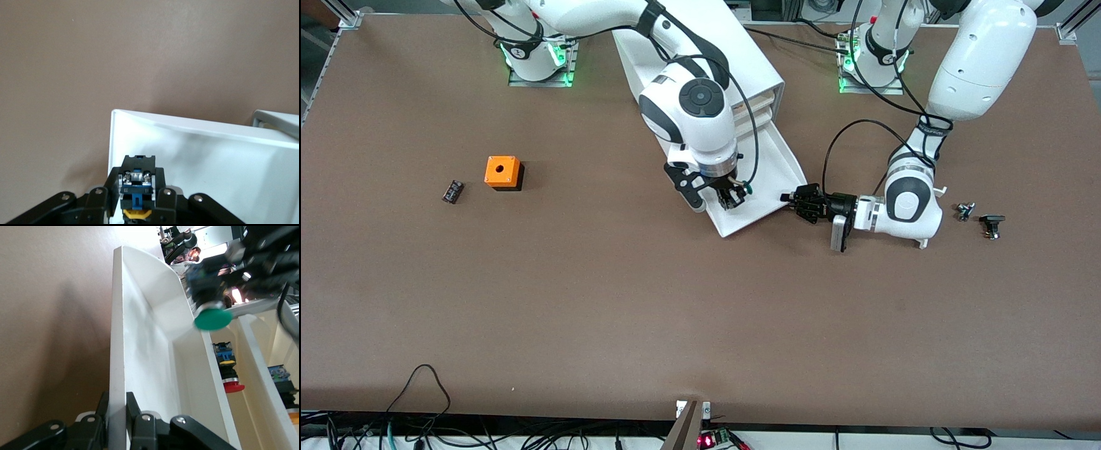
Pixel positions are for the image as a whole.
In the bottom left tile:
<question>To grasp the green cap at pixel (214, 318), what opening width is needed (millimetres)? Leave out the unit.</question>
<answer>47</answer>
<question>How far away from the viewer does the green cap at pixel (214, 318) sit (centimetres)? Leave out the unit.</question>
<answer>26.2</answer>
